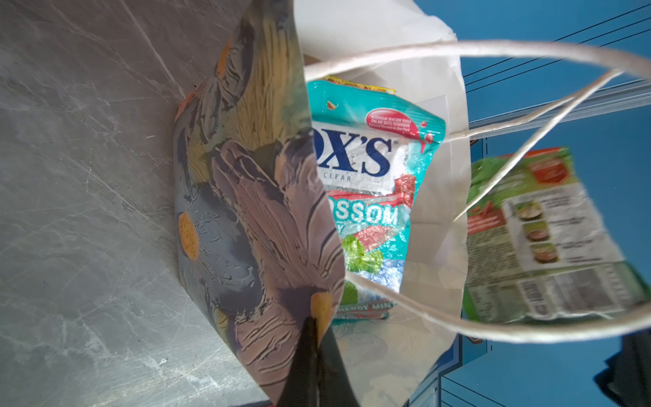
What's the distance from my viewpoint to the surface at 402,132 in m?
=> ~0.141 m
Compute the norm of the vector from the surface at 111,66 to the surface at 233,350. Report lengths in m.
=> ~0.290 m
Find the depth of the surface at 283,279. Report lengths in m.
=> ~0.101 m
Tell me whether the surface at 111,66 is closer to the camera than the surface at 277,176. (Y/N)
=> N
